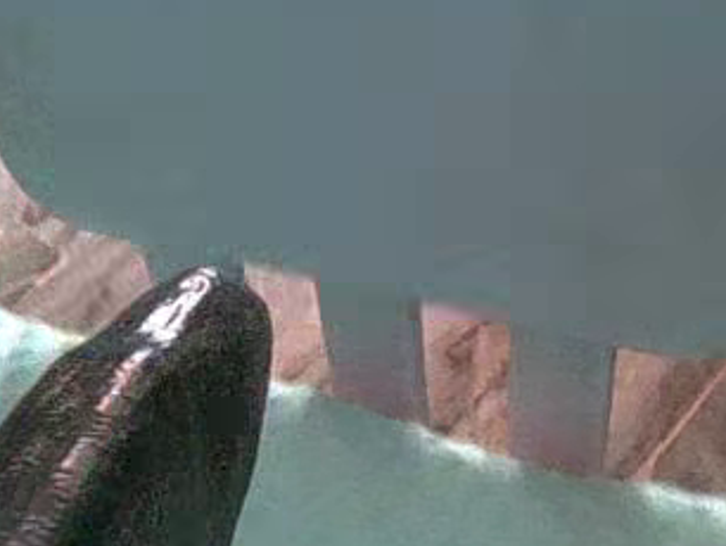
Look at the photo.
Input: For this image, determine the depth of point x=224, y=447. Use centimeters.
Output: Approximately 9.0cm
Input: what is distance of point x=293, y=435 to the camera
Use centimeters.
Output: Approximately 41.0cm
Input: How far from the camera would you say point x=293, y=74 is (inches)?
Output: Approximately 14.5in
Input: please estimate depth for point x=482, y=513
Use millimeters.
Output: Approximately 363mm
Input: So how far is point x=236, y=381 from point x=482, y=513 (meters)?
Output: Approximately 0.289m
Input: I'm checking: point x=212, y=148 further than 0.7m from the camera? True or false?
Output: False
